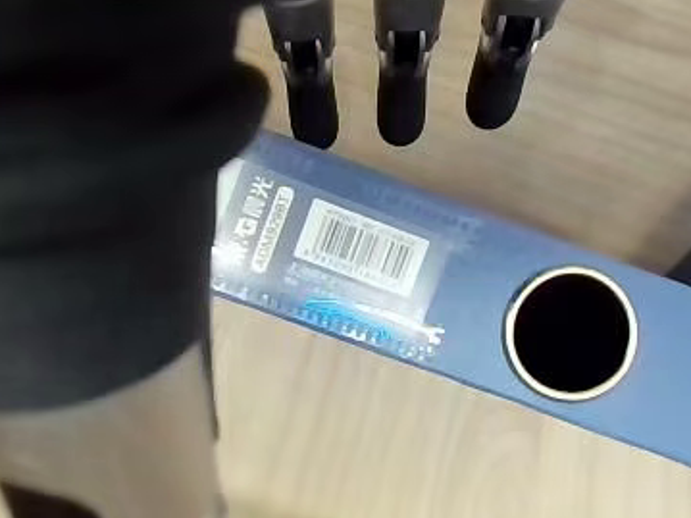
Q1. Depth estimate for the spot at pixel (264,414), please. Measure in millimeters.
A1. About 323 millimeters

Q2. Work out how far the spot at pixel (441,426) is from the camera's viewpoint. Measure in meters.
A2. About 0.344 meters

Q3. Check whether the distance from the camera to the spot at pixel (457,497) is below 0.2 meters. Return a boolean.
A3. False

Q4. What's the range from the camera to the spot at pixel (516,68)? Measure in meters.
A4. About 0.161 meters

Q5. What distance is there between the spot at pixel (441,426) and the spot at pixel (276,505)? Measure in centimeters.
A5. About 10.6 centimeters

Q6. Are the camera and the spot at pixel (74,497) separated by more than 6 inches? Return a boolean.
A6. False

